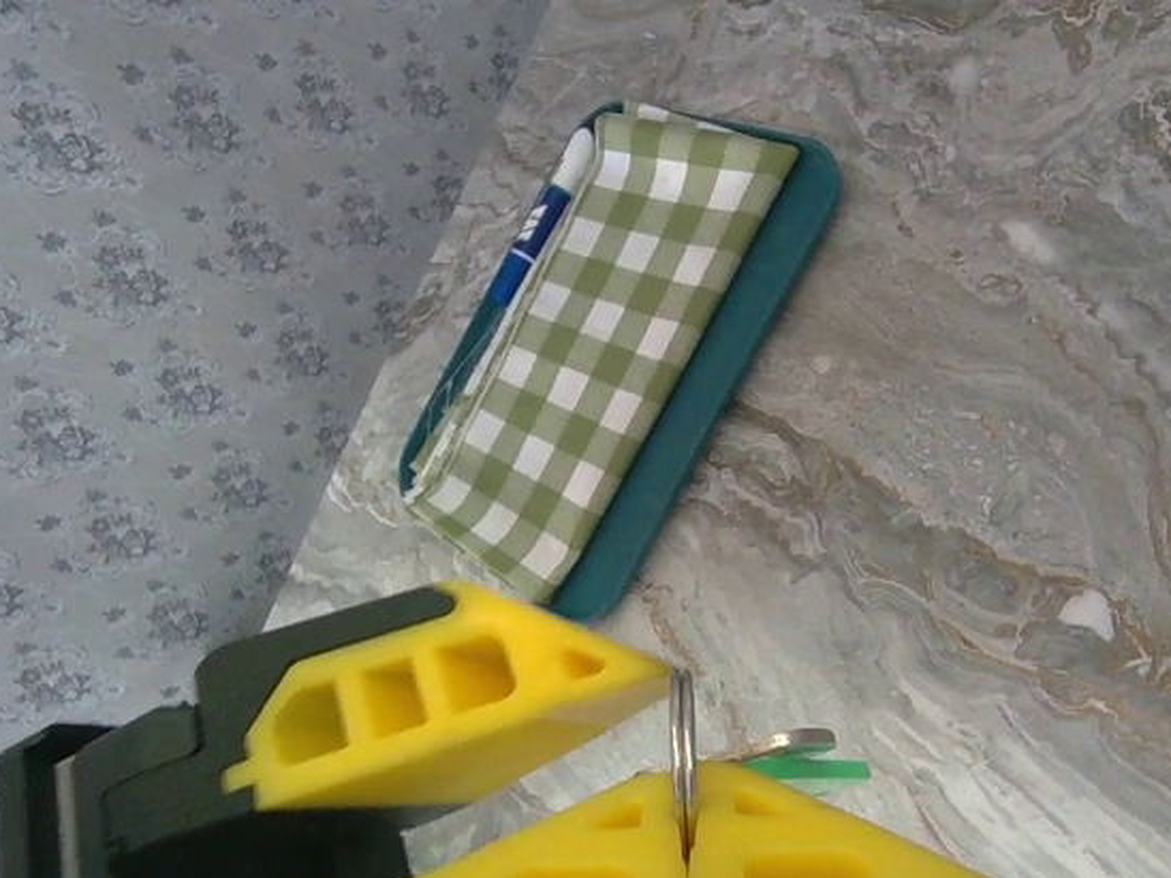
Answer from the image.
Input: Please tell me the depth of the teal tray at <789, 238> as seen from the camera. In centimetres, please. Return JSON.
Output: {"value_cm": 46.4}
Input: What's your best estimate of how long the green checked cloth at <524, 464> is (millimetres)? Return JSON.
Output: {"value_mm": 296}
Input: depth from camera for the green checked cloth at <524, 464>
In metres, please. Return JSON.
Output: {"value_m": 0.525}
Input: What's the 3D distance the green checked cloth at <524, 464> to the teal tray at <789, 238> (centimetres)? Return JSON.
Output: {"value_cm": 21.0}
